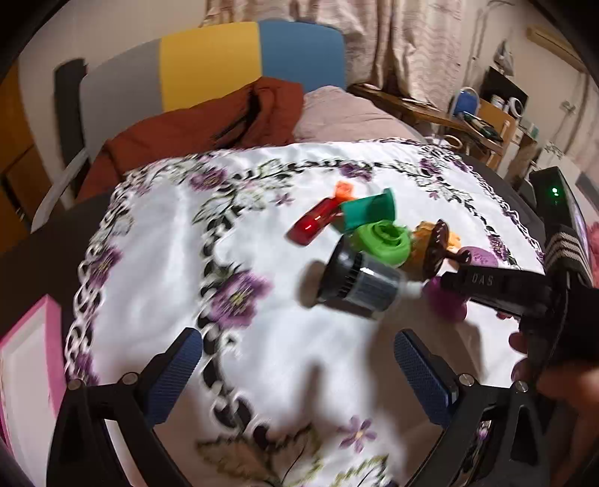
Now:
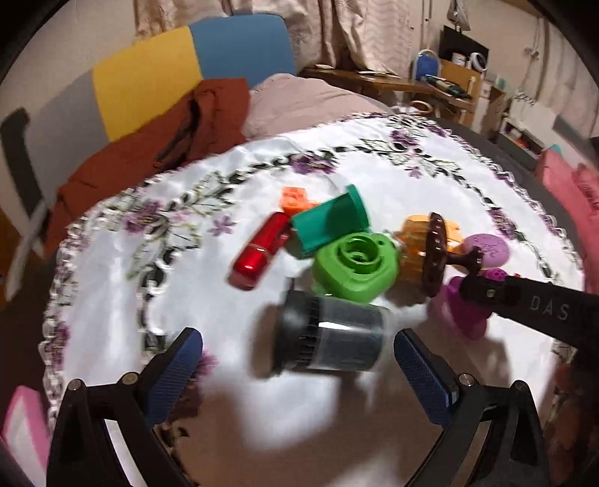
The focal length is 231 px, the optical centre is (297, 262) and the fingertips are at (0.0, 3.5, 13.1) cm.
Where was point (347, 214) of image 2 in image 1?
[382, 208]
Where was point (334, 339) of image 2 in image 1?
[367, 282]
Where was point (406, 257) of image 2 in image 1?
[416, 245]
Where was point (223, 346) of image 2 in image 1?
[278, 279]
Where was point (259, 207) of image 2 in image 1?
[312, 192]
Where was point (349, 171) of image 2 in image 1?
[382, 183]
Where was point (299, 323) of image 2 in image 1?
[348, 265]
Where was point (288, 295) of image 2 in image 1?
[341, 244]
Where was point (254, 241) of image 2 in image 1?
[311, 212]
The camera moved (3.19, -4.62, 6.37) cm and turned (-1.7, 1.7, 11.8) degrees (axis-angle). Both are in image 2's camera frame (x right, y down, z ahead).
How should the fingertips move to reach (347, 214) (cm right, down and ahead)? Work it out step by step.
Same point in image 1: (382, 208)
Lens distortion: too large to triangulate
Depth ≈ 16.9 cm
Right of the camera ≈ 3.8 cm
Down from the camera ≈ -3.6 cm
From the fingertips = (right, down, depth) - fingertips = (3.8, -3.6, 16.9) - (0.0, 3.5, 13.1) = (3.8, -7.1, 3.8) cm
Would closing now pinch that exact spot? no
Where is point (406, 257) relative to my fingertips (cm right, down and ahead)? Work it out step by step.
Same point in image 1: (416, 245)
Lens distortion: too large to triangulate
Depth ≈ 15.5 cm
Right of the camera ≈ 8.0 cm
Down from the camera ≈ -0.3 cm
From the fingertips = (right, down, depth) - fingertips = (8.0, -0.3, 15.5) - (0.0, 3.5, 13.1) = (8.0, -3.8, 2.4) cm
Would closing now pinch that exact spot? no
